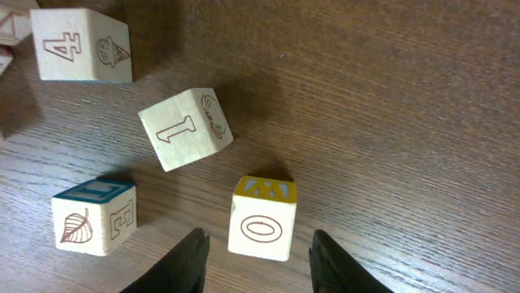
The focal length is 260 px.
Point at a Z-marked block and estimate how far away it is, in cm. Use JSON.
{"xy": [94, 212], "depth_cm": 13.3}
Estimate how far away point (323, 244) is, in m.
0.080
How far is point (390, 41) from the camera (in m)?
0.128
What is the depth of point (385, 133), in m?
0.136
